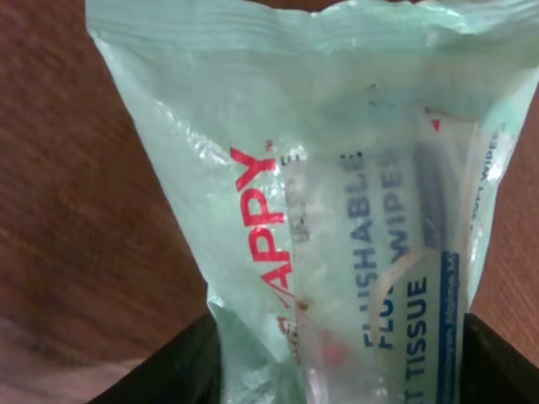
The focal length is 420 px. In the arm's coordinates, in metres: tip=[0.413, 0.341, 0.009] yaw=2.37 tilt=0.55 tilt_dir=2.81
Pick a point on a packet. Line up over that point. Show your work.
Packet: pixel (327, 119)
Spot straight below the gripper: (330, 336)
Gap right in the picture ≈ -0.005 m
Gap up in the picture ≈ 0.050 m
Picture right, in the arm's axes = (cos(yaw), sin(yaw)) = (cos(2.37), sin(2.37)) = (-0.717, 0.697)
Picture up, in the arm's axes = (-sin(yaw), cos(yaw)) = (-0.697, -0.717)
Move = gap right · picture right + gap up · picture up = -0.005 · (-0.717, 0.697) + 0.050 · (-0.697, -0.717) = (-0.031, -0.039) m
Goal = tip + move = (0.413, 0.341) + (-0.031, -0.039) = (0.382, 0.302) m
Distance to move = √((-0.031)² + (-0.039)²) = 0.050 m
Lined up before moving (within 0.02 m)? 0.050 ≥ 0.02, so no
